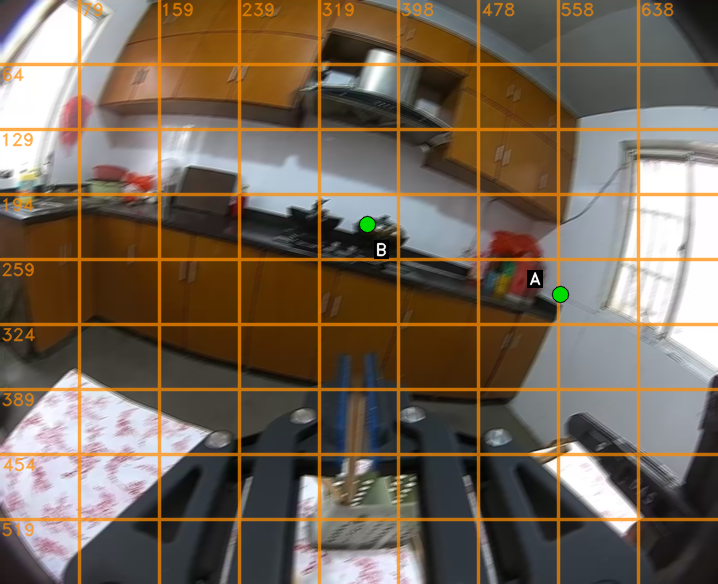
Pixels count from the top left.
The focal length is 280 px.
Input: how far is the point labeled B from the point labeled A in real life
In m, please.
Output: about 1.48 m
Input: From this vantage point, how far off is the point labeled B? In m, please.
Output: about 1.54 m
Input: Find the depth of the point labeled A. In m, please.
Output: about 1.63 m
